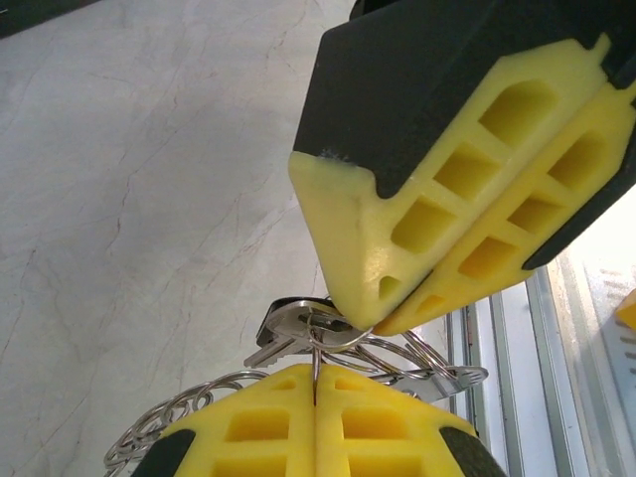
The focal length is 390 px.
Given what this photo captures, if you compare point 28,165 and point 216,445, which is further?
point 28,165

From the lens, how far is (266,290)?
0.259 metres

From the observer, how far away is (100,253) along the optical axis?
25.9 cm

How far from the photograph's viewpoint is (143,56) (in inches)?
14.93

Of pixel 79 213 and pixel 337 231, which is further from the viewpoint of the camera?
pixel 79 213

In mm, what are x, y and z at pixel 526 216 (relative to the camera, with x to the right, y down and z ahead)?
(43, -5, 77)

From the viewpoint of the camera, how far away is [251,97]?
0.364 metres

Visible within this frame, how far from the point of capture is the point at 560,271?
29.5 cm

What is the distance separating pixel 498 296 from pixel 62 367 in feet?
0.929

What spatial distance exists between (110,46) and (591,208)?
43.9 cm

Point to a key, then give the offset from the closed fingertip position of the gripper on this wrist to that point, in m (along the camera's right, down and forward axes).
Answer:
(286, 326), offset (-0.008, -0.012, 0.010)

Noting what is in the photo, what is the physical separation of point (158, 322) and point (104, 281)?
0.047 metres

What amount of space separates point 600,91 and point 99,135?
34.2cm

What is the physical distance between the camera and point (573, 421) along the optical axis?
0.235 metres

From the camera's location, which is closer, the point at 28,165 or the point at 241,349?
the point at 241,349

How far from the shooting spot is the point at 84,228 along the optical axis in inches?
10.58

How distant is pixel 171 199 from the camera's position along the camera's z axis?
11.42 inches

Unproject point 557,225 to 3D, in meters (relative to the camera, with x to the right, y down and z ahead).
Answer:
(0.048, -0.003, 0.076)
